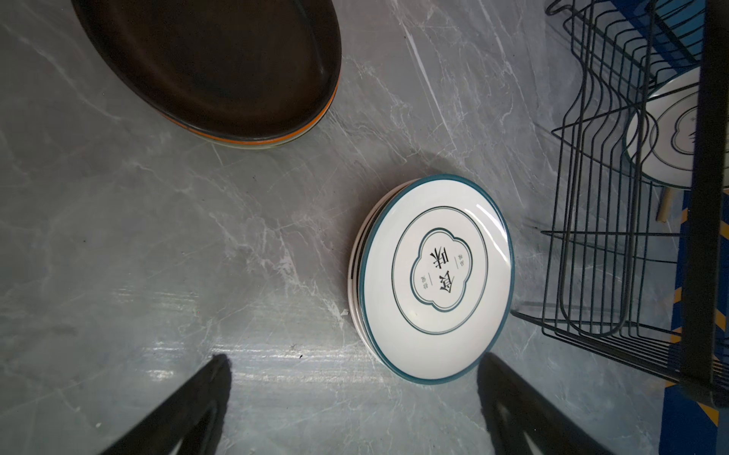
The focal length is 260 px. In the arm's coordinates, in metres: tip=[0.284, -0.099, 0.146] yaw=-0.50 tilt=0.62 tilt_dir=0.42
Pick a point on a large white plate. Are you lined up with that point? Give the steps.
Large white plate: at (436, 270)
Going straight down, the gripper lands at: (290, 290)
Gap right in the picture ≈ 0.139 m
Gap up in the picture ≈ 0.009 m
Picture right, in the arm's axes = (cos(yaw), sin(yaw)) = (cos(-0.50), sin(-0.50)) = (0.878, -0.479)
Picture up, in the arm's axes = (-sin(yaw), cos(yaw)) = (0.479, 0.878)
Move = gap right * picture right + gap up * picture up = 0.139 * (0.878, -0.479) + 0.009 * (0.479, 0.878) = (0.126, -0.059) m
New position = tip + move = (0.284, -0.099) + (0.126, -0.059) = (0.410, -0.158) m
Length of the move = sqrt(0.126^2 + (-0.059)^2) = 0.139 m
Lined up (within 0.02 m)? 0.139 >= 0.02, so no
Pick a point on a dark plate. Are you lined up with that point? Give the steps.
Dark plate: at (234, 65)
Going straight down, the gripper lands at: (290, 290)
Gap right in the picture ≈ -0.043 m
Gap up in the picture ≈ 0.153 m
Picture right, in the arm's axes = (cos(yaw), sin(yaw)) = (cos(-0.50), sin(-0.50)) = (0.878, -0.479)
Picture up, in the arm's axes = (-sin(yaw), cos(yaw)) = (0.479, 0.878)
Move = gap right * picture right + gap up * picture up = -0.043 * (0.878, -0.479) + 0.153 * (0.479, 0.878) = (0.036, 0.155) m
New position = tip + move = (0.284, -0.099) + (0.036, 0.155) = (0.320, 0.056) m
Length of the move = sqrt(0.036^2 + 0.155^2) = 0.159 m
Lined up (within 0.02 m)? 0.159 >= 0.02, so no
